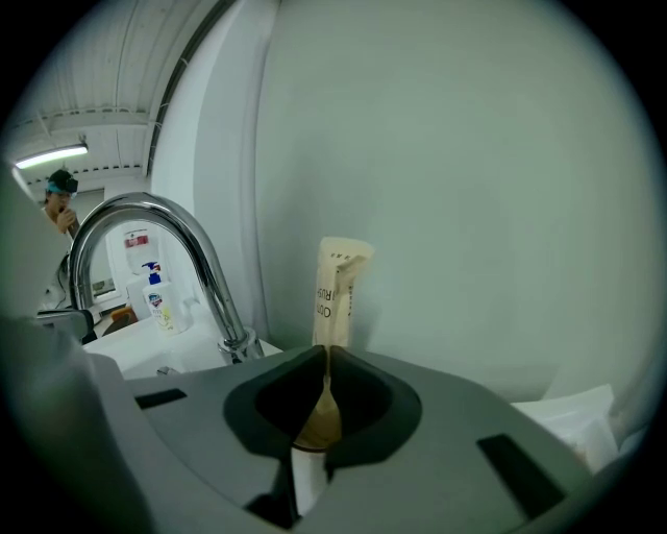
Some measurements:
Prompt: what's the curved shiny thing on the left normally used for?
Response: Dispensing water into the sink

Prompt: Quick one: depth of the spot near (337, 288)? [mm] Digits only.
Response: 114

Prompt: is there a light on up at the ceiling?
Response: Yes, a tube light is lit on the ceiling at the upper left.

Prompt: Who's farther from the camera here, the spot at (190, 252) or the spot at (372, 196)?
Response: spot at (372, 196)

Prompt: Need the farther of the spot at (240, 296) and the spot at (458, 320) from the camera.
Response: spot at (240, 296)

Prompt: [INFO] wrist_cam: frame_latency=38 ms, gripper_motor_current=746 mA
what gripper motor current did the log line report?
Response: The gripper motor current was 746 mA.

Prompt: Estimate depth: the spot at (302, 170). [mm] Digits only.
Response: 298

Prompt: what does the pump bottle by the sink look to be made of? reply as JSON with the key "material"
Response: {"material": "plastic"}

